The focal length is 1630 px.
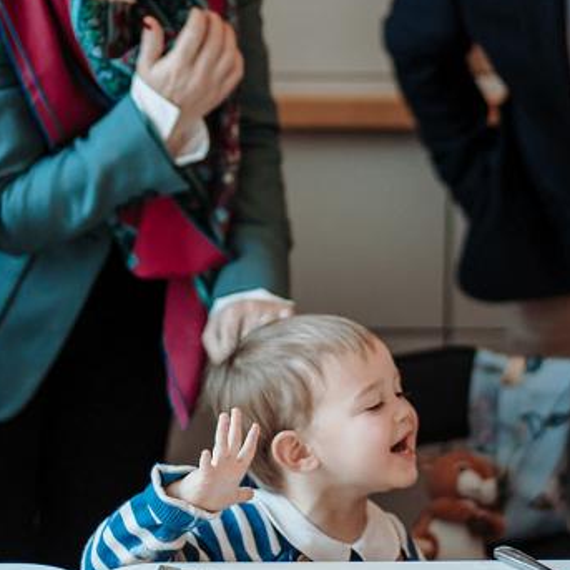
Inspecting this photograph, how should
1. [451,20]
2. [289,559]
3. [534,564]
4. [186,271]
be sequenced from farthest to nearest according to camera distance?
[451,20]
[186,271]
[289,559]
[534,564]

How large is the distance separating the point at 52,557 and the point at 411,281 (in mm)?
1017

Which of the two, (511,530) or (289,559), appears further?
(511,530)

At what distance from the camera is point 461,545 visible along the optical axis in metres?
2.69

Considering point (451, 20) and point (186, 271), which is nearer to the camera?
point (186, 271)

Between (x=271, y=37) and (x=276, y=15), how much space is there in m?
0.04

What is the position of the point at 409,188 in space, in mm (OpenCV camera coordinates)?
(235, -182, 3071)

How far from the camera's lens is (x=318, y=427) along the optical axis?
1.94m

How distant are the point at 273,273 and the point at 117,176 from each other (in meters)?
0.28

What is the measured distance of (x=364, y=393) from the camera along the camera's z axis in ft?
6.40

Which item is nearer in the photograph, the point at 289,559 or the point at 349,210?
the point at 289,559

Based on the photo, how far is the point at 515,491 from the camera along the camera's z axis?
271 centimetres

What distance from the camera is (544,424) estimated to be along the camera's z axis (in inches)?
106

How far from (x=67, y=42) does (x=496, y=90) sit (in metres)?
1.08

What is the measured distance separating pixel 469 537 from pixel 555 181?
1.97 ft

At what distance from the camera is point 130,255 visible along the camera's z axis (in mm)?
2216

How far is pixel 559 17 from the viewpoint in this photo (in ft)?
8.01

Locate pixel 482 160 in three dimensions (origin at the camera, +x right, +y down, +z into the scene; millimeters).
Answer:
(337, -212, 2768)

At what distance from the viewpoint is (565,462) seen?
107 inches

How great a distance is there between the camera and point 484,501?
8.83 ft

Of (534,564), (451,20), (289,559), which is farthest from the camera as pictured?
(451,20)

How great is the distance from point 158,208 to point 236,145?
0.16m

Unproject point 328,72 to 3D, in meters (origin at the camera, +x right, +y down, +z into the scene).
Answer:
(0.08, -0.40, 3.03)
